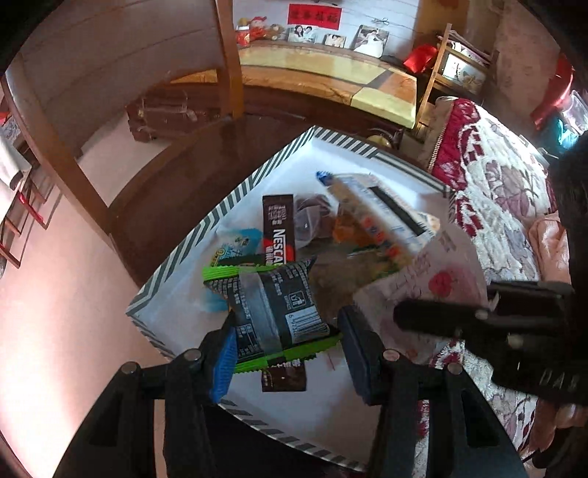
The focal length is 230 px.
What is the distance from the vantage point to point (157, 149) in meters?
1.017

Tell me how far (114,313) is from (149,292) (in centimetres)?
70.4

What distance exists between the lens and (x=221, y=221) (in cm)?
21.2

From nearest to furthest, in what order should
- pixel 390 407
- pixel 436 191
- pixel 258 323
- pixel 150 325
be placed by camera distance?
pixel 390 407, pixel 258 323, pixel 150 325, pixel 436 191

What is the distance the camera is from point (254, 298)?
97 millimetres

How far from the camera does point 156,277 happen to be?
0.163 meters

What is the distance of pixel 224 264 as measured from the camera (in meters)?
0.179

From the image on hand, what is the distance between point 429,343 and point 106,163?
5.320 feet

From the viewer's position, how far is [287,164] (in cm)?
27.1

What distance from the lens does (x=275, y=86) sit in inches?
19.28

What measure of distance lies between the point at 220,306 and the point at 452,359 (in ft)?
0.791

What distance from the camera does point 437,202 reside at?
0.255 metres

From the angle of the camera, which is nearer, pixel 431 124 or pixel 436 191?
pixel 436 191

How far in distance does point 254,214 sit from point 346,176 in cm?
10.7

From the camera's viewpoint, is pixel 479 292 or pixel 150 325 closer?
pixel 479 292

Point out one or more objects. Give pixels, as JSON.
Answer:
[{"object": "red-and-white floral quilt", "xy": [507, 206]}]

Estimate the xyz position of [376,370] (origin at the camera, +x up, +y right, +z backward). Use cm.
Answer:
(-4.2, 3.1, -6.9)

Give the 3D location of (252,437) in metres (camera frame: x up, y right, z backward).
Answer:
(-0.146, -0.031, -0.133)
